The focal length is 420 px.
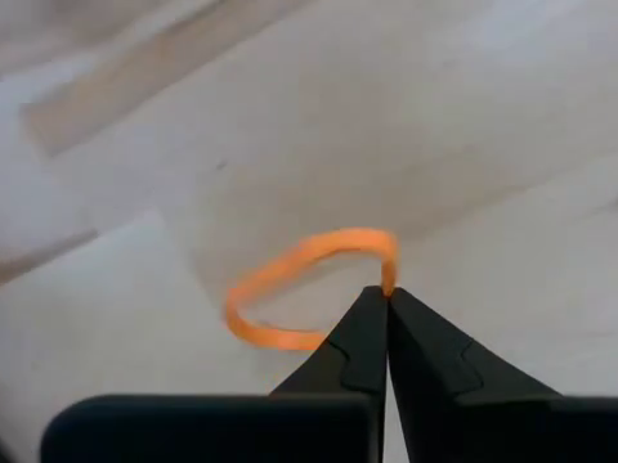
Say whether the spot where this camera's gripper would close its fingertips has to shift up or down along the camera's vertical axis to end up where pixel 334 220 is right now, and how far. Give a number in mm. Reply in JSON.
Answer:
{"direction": "up", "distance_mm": 24}

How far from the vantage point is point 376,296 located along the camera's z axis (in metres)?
0.095

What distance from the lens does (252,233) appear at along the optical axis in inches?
5.58

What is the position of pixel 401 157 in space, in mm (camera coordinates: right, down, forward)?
(29, -23, 129)

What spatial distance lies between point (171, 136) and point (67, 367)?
0.332ft

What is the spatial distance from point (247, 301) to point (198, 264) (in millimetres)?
21

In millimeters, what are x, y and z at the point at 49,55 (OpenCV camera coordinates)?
(-77, -52, 130)

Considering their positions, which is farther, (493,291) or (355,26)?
(493,291)

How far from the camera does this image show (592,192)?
12.6 centimetres

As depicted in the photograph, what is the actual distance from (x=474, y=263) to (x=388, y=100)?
0.200 ft

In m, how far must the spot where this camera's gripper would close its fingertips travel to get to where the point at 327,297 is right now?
0.041

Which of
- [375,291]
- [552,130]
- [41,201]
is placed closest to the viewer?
[375,291]

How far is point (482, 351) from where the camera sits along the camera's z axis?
6.7 cm

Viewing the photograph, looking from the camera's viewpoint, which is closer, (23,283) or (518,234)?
(518,234)

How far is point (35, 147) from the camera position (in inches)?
5.49

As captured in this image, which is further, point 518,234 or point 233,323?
point 233,323

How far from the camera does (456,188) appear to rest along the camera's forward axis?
0.130 metres

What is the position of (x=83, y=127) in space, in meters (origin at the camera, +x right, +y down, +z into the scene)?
(-0.070, -0.032, 0.136)

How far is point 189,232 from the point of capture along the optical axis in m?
0.144

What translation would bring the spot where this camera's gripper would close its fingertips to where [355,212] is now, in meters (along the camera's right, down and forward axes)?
(-0.003, -0.026, 0.028)

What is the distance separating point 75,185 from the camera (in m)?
0.142

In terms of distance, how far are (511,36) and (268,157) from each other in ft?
0.262

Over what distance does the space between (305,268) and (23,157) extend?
0.097 metres

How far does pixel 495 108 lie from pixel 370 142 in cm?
3.9

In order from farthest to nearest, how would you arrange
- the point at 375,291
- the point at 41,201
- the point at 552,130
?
1. the point at 41,201
2. the point at 552,130
3. the point at 375,291

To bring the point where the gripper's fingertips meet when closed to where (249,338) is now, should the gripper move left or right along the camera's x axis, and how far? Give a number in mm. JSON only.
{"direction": "left", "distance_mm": 41}

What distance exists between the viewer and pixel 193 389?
16.5cm
